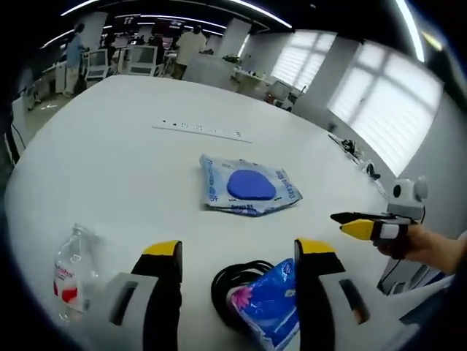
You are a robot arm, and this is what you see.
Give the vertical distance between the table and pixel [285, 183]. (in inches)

0.6 in.

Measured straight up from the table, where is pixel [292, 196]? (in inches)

0.7 in.

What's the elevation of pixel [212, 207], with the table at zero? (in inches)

0.0 in.

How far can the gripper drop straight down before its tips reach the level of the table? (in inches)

3.8 in.

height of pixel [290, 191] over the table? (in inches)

0.7 in.

